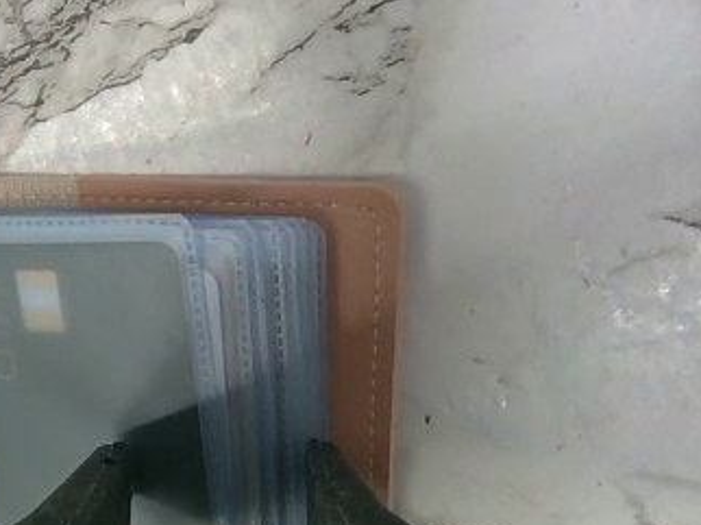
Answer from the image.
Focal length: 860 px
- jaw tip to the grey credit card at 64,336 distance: 35 mm.
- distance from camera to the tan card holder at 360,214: 142 mm.
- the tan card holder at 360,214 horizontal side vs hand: Right.
